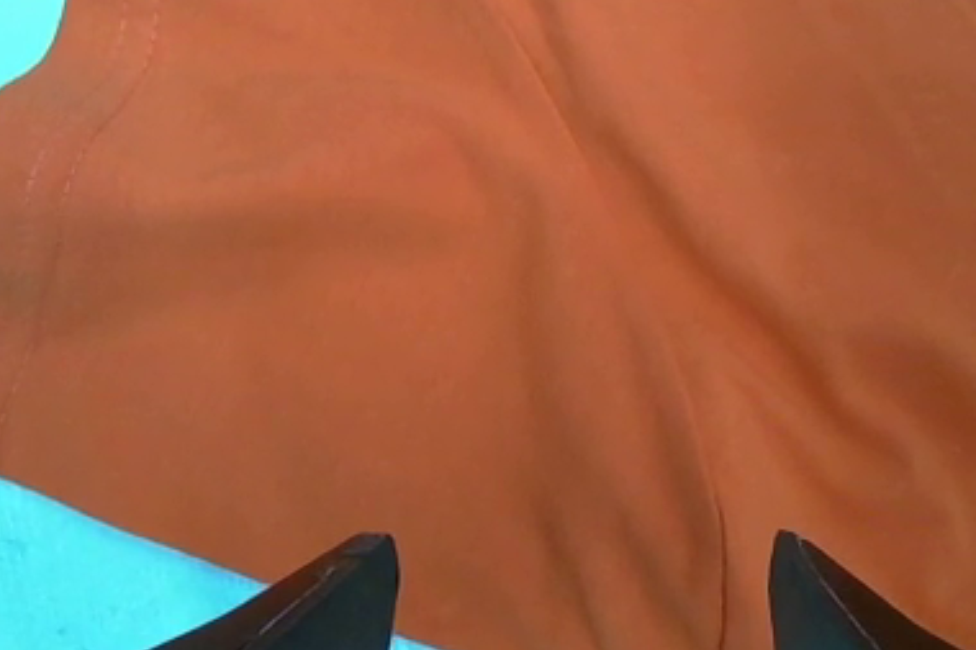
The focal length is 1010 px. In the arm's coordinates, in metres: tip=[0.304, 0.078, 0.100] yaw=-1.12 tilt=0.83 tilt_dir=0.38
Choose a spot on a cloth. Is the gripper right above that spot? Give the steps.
Cloth: at (574, 204)
Going straight down, the gripper lands at: (568, 500)
Error right in the image ~ 0.000 m
Error up in the image ~ 0.068 m
Image right, in the arm's axes = (cos(yaw), sin(yaw)) = (cos(-1.12), sin(-1.12)) = (0.436, -0.900)
Image up, in the arm's axes = (-sin(yaw), cos(yaw)) = (0.900, 0.436)
Move = error right * image right + error up * image up = 0.000 * (0.436, -0.900) + 0.068 * (0.900, 0.436) = (0.061, 0.030) m
Target = tip + move = (0.304, 0.078) + (0.061, 0.030) = (0.365, 0.108) m
Length of the move = sqrt(0.061**2 + 0.030**2) = 0.068 m
Lined up (within 0.02 m)? 0.068 >= 0.02, so no
